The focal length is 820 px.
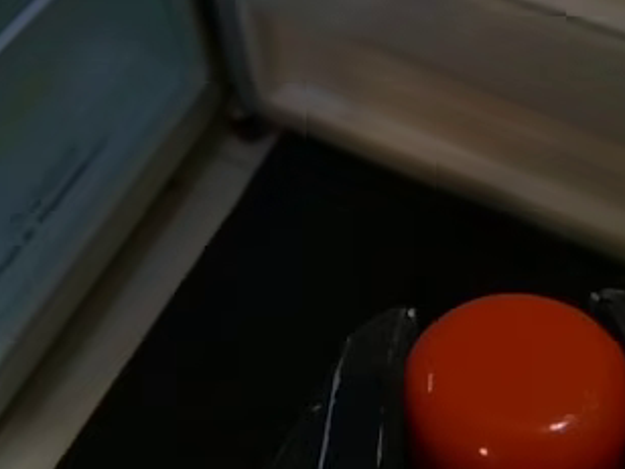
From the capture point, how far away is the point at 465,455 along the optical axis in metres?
0.076

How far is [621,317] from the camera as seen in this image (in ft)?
0.282

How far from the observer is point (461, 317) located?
0.089m

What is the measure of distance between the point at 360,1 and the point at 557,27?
10.8 centimetres

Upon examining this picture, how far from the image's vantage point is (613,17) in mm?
382

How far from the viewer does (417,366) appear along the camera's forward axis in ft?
0.274

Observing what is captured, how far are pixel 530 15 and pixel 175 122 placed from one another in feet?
0.831

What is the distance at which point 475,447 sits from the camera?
76mm

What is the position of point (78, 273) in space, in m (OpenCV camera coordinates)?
(-0.138, 0.022, 0.521)

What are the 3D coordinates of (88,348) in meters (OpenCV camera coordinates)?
(-0.133, 0.067, 0.527)

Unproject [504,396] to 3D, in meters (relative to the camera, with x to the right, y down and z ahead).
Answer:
(0.018, 0.015, 0.078)

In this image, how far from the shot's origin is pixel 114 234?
0.535m

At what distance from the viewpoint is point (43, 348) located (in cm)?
51.5

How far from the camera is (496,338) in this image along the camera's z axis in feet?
0.277
